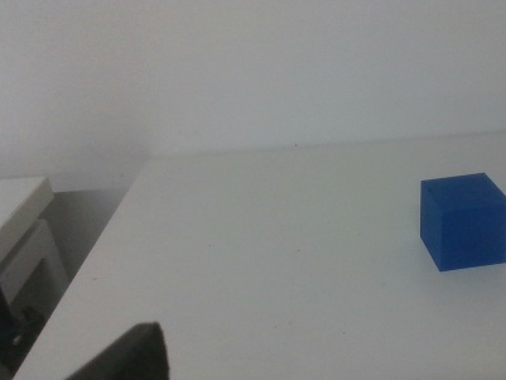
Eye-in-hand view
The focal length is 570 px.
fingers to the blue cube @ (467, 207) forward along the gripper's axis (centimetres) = 27
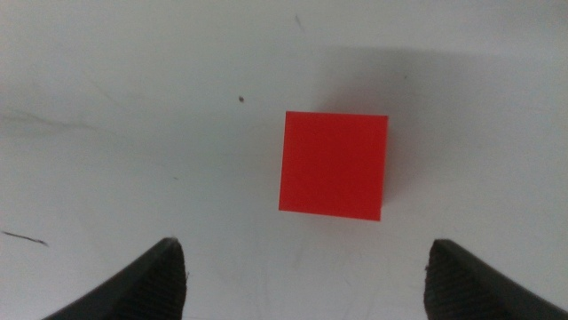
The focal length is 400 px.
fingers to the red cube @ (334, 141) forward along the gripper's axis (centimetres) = 9
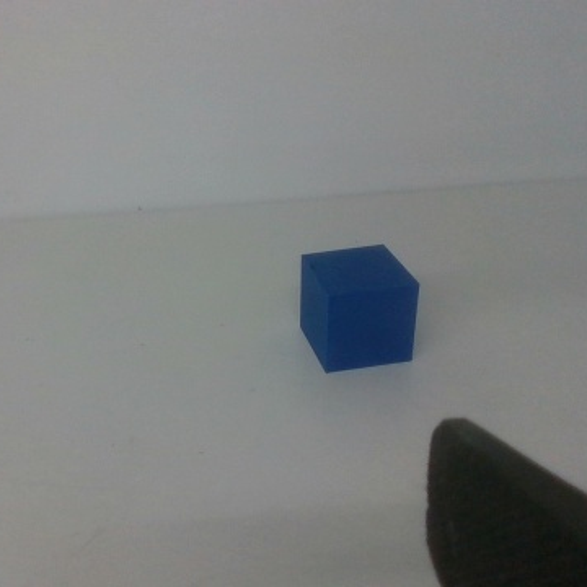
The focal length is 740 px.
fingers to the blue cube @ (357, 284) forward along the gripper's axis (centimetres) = 27
